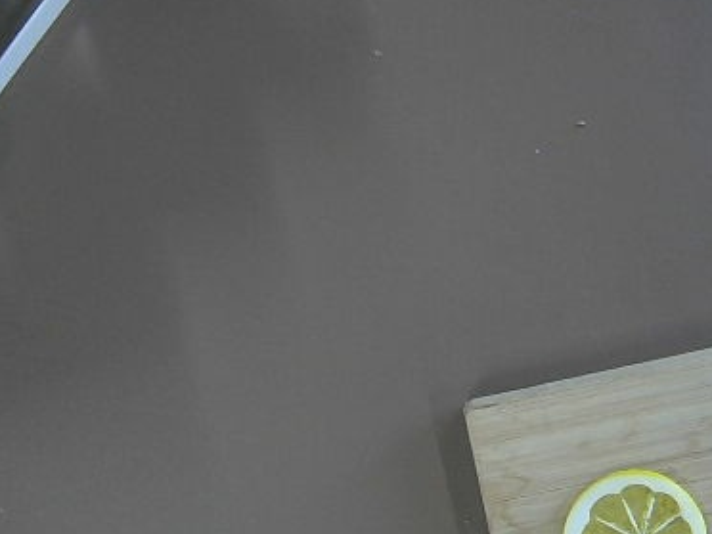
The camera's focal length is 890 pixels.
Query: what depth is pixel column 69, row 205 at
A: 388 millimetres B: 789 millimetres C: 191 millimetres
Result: A
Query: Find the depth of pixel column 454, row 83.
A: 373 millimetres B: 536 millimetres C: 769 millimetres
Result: A
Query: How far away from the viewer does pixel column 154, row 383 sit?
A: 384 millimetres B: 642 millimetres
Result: A
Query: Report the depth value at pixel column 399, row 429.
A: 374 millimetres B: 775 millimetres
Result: A
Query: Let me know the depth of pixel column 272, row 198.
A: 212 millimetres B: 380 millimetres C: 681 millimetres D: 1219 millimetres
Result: B
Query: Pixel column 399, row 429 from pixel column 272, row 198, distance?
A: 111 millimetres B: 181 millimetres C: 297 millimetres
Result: A
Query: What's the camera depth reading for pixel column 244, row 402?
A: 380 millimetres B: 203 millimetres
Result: A
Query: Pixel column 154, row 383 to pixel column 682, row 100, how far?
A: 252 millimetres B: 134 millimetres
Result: A
